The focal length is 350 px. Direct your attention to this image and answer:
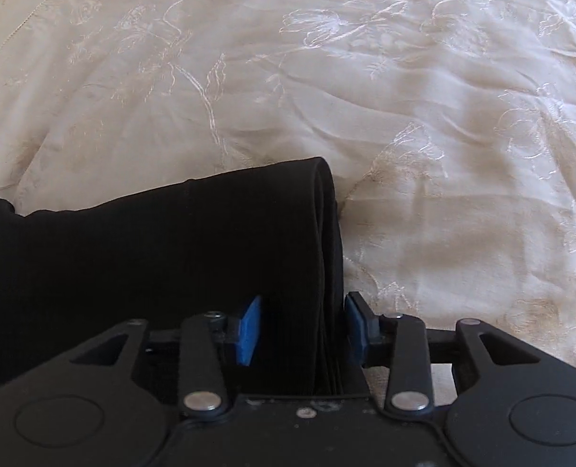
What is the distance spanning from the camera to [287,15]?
27.5 cm

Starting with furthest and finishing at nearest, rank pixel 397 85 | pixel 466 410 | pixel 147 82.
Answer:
pixel 147 82 → pixel 397 85 → pixel 466 410

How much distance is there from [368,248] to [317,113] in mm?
99

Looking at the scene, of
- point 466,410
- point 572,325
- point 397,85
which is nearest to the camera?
point 466,410

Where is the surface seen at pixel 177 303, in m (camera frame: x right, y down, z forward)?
(-0.055, 0.035, 0.166)

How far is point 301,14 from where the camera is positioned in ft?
0.897

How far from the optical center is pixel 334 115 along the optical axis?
225 mm

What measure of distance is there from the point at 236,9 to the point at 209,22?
0.029 meters

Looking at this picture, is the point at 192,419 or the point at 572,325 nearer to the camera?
the point at 192,419

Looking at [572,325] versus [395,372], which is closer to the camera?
[395,372]

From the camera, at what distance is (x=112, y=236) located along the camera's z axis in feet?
0.587

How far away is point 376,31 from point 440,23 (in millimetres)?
62

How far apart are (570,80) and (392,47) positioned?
0.160m

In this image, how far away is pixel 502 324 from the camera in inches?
6.53

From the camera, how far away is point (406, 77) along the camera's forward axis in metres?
0.229

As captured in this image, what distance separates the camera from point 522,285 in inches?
6.69

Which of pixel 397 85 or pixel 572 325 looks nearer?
pixel 572 325

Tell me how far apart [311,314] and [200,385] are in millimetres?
81

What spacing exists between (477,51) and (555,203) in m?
0.142

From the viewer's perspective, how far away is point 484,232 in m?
0.183

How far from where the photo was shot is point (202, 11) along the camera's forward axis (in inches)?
12.00

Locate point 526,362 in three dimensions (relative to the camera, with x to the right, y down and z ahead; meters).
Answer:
(0.055, 0.031, 0.064)

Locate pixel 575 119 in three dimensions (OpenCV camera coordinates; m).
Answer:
(0.217, -0.084, 0.193)
